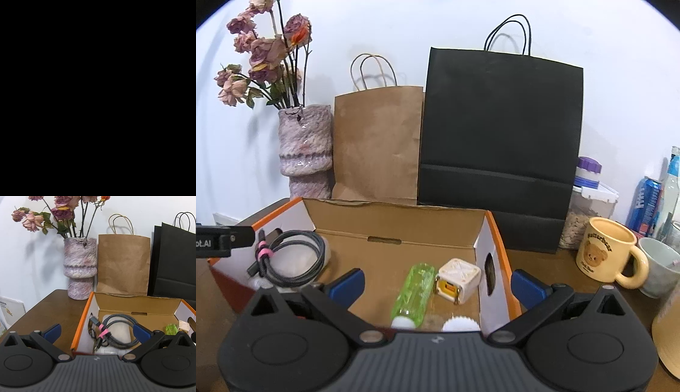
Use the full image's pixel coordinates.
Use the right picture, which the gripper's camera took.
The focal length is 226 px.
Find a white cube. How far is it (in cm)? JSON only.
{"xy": [458, 281], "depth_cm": 23.9}
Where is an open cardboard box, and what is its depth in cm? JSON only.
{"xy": [395, 221], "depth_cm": 35.2}
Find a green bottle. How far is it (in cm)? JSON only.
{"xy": [414, 294], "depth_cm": 22.8}
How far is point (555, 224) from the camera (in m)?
0.34
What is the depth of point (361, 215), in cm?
35.3
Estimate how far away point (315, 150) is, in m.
0.39
